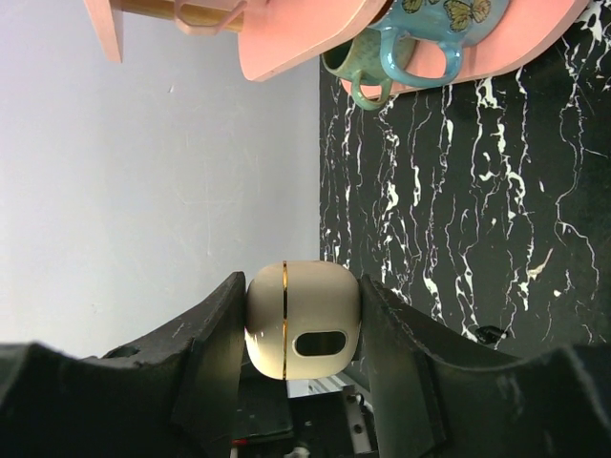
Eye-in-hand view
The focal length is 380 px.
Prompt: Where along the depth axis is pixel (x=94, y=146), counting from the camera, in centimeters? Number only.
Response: 62.6

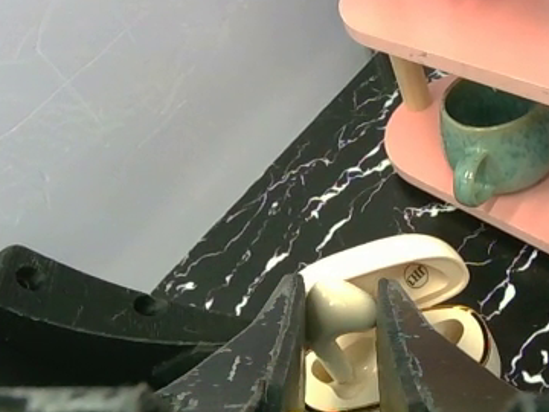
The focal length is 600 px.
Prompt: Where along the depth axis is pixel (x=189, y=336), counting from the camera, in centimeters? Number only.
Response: 17.4

